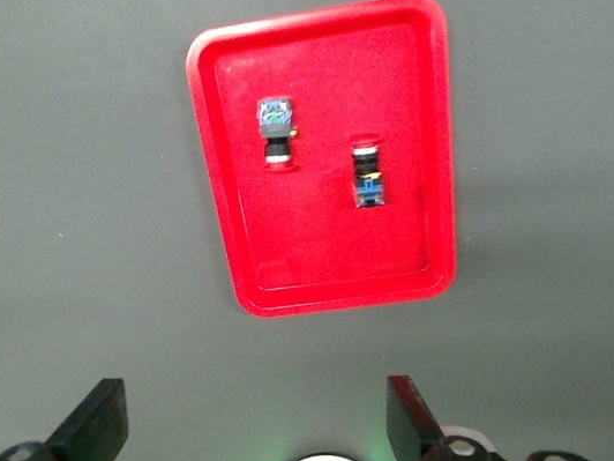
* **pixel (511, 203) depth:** 534 mm
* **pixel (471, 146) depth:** 512 mm
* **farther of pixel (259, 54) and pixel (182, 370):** pixel (182, 370)
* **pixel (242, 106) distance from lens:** 497 mm
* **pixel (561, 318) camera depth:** 583 mm
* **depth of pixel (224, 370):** 611 mm
